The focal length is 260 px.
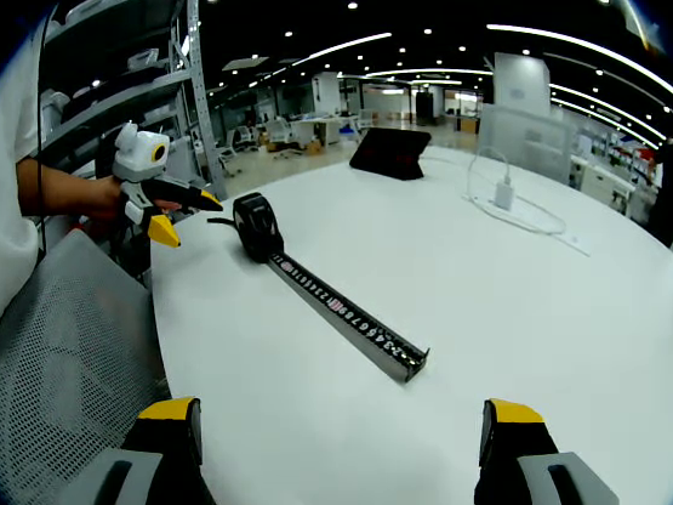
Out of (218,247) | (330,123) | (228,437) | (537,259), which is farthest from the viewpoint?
(330,123)

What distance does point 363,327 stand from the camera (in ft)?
0.71

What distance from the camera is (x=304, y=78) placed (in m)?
5.17

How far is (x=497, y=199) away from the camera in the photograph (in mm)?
437

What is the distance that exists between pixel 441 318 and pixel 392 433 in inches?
4.78

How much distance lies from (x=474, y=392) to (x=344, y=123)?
508.6 cm

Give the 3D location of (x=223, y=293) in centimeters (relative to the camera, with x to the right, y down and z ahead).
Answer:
(-13.8, 4.7, 29.0)

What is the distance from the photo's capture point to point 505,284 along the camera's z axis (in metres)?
0.25

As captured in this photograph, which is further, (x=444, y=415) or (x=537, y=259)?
(x=537, y=259)

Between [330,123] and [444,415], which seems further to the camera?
[330,123]

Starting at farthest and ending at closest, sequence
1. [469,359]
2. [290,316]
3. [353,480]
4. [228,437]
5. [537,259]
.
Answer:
[537,259], [290,316], [469,359], [228,437], [353,480]

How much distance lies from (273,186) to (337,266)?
1.330ft

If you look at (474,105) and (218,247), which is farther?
(474,105)

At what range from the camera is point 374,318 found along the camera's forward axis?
0.22 metres

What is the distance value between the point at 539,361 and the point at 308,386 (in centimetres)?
20.7

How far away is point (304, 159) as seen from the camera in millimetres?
3773

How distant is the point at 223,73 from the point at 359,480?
6626mm

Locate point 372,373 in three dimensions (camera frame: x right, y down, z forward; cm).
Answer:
(2.9, 9.5, 18.6)

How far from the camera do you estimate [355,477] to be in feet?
0.38

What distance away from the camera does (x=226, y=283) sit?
0.30 m

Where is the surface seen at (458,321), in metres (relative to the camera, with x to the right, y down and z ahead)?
(0.117, 0.064, 0.219)

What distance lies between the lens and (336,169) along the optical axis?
0.70 metres

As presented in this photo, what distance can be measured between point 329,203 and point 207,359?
1.174 feet
